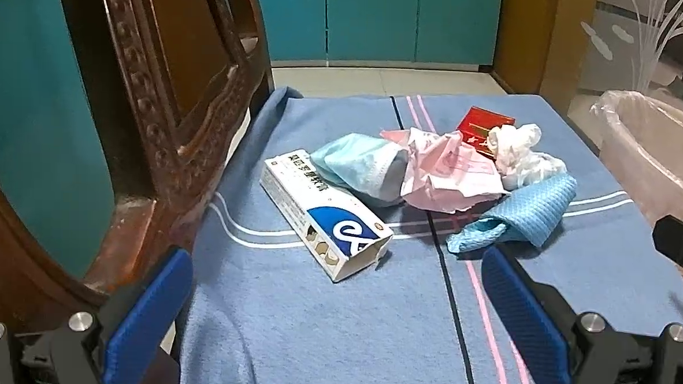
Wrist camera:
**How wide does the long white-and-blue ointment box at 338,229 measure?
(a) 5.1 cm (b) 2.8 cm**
a

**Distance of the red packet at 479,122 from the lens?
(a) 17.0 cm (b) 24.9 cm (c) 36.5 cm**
c

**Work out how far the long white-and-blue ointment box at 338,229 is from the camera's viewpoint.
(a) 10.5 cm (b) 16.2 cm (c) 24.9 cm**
c

